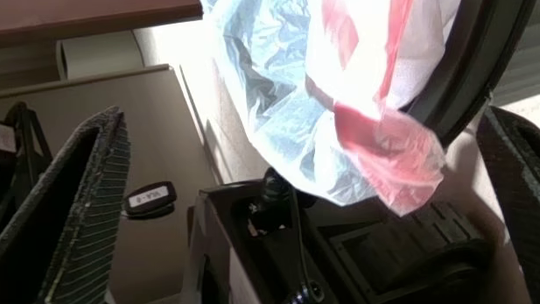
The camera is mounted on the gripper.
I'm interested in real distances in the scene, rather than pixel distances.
Input: Tell me the distance between the point at (98, 83) and the point at (283, 56). Tell me briefly.
Output: Estimated: 121.1 centimeters.
Input: What distance is the point at (283, 56) from the camera at? Tell me briefly.
Output: Close to 27.9 centimeters.
Input: Depth to the point at (298, 104), please. Tell me briefly.
Output: Roughly 26.1 centimeters from the viewpoint.
Input: For this image, determine the depth of the point at (98, 83). Tell me briefly.
Output: About 140.4 centimeters from the camera.
Input: Are the camera and the point at (129, 271) separated by more than 200 centimeters?
Output: no
